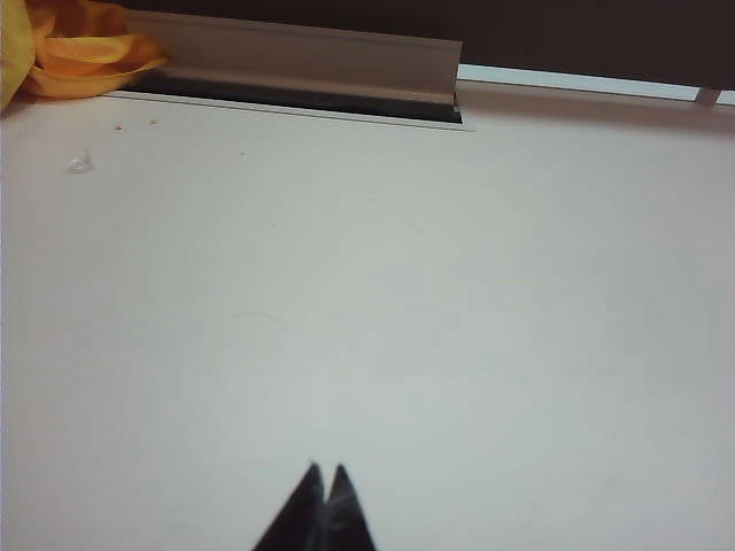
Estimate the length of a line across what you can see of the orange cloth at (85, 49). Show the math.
Real span: about 12.5 cm
Edges: (33, 47), (163, 53)
Span in the image = sqrt((163 - 33)^2 + (53 - 47)^2) = 130 px
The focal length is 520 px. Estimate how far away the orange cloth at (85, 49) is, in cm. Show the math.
Depth = focal length * real span / span in the image = 520 * 12.5 / 130 = 50.0 cm
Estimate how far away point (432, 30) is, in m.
0.587
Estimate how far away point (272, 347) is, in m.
0.272
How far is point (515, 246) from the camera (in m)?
0.364
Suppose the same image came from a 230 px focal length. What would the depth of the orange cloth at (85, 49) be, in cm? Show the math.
Depth = focal length * real span / span in the image = 230 * 12.5 / 130 = 22.1 cm
